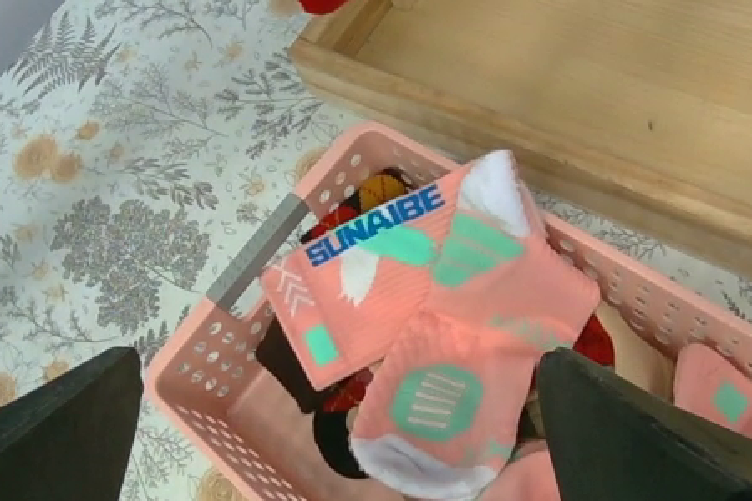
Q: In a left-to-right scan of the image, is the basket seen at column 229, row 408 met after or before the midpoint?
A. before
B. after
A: A.
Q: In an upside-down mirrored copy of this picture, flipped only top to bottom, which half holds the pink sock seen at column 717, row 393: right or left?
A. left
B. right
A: B.
